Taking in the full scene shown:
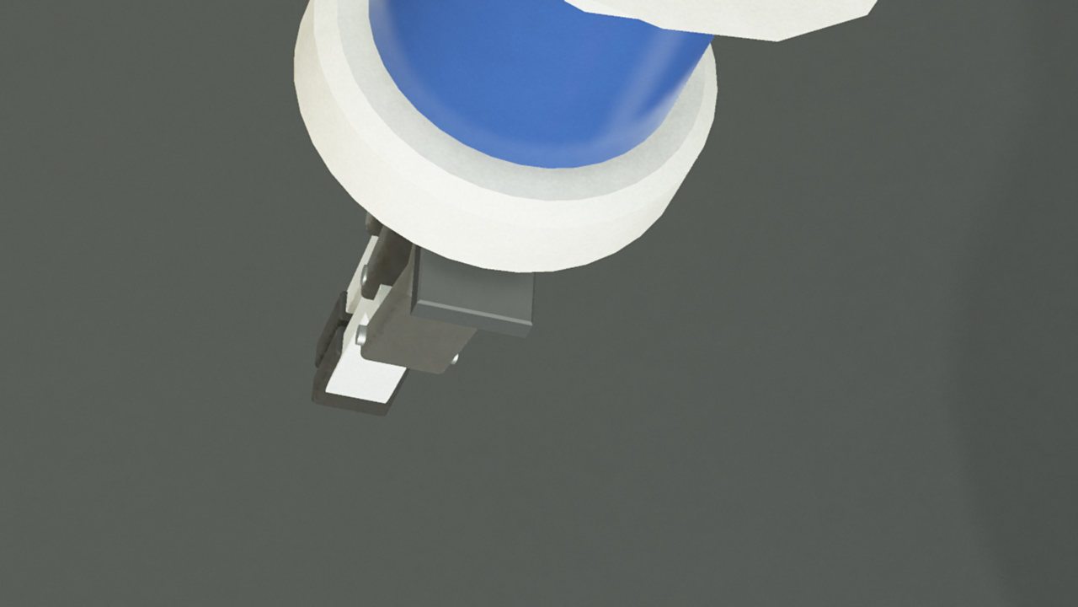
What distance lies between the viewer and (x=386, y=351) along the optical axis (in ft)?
2.38

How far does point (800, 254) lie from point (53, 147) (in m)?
0.26

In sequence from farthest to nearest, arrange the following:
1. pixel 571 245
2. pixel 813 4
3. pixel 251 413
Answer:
pixel 251 413 > pixel 571 245 > pixel 813 4

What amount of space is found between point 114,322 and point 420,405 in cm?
11.0

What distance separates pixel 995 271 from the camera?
1.20 m

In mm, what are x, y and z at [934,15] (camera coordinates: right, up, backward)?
(142, 103, -1244)

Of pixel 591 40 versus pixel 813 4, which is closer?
pixel 813 4

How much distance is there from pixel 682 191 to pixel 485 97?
1.867 feet

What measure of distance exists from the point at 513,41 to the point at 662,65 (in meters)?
0.03

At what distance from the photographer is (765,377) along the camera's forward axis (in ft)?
3.85

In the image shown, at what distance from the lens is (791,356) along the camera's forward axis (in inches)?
46.39

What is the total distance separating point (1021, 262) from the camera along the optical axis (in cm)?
119.7

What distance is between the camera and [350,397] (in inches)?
30.78

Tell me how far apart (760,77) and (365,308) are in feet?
1.65

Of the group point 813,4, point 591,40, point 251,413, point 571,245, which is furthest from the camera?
point 251,413

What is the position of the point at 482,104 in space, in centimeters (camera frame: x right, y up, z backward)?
(-1.1, 3.7, -64.4)

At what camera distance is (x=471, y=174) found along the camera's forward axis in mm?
656

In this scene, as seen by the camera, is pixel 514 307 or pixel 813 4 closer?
pixel 813 4

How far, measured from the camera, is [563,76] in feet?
2.07

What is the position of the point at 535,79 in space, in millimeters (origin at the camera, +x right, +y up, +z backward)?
(-1, 41, -634)

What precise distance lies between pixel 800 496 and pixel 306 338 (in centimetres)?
17.7

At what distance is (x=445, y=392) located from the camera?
3.838ft
